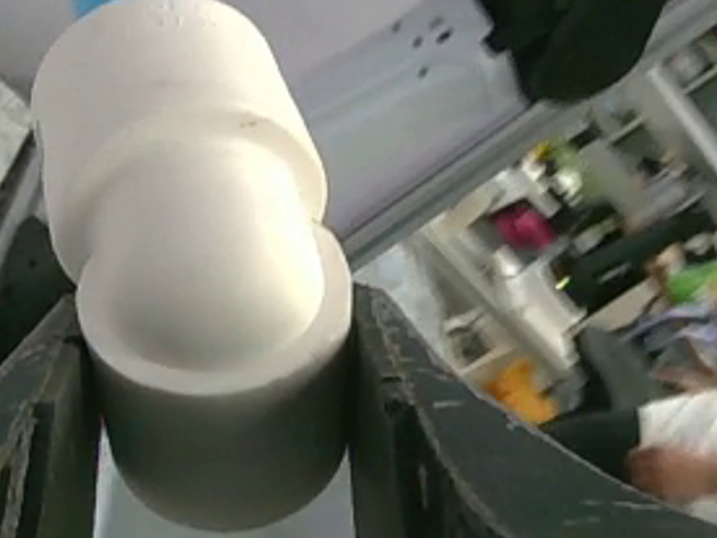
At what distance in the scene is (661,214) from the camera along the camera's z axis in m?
1.102

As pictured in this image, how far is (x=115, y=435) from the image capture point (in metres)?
0.124

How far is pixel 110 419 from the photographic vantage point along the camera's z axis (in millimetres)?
122

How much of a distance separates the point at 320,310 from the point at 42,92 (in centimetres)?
5.4

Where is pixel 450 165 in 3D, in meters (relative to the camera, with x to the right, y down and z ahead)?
(0.080, -0.094, 0.921)

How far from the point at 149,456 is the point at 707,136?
3.212 feet

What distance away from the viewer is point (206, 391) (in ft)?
0.372

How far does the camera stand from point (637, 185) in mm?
1083

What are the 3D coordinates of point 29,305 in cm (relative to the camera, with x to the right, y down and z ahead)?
(-20.4, 2.3, 61.7)

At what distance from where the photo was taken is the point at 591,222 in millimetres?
1561

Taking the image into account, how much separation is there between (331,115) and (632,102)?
0.586 metres

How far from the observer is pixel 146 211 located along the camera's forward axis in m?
0.119

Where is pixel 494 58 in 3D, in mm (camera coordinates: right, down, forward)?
(71, -111, 538)

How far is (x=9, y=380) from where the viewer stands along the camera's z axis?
0.344 ft

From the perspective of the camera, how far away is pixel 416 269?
1.351m

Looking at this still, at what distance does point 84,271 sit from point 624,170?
101.1cm

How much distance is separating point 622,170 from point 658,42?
0.769 ft
